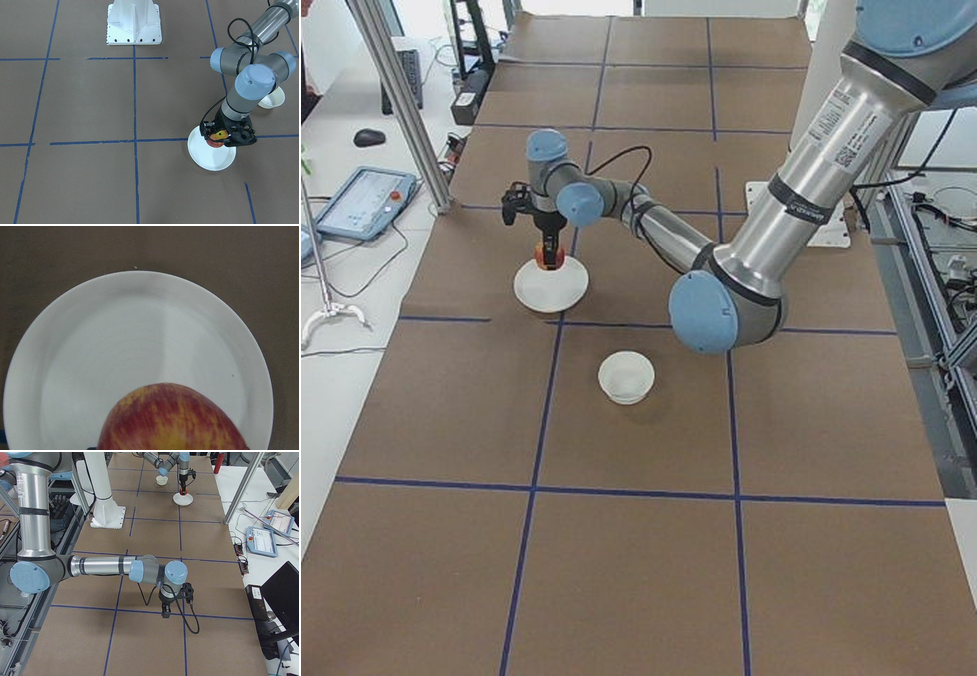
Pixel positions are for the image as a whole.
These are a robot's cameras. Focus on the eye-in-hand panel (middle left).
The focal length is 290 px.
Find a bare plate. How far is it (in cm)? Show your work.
Position in the image: (134, 339)
Edges: (11, 360), (264, 360)
Size in the image = 264 − 11 = 253 px
Real size ≈ 17.5 cm
Depth = focal length × real size ÷ size in the image = 290 × 17.5 ÷ 253 = 20.1 cm
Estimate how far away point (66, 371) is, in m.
0.210
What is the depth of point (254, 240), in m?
0.227
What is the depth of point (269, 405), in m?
0.202
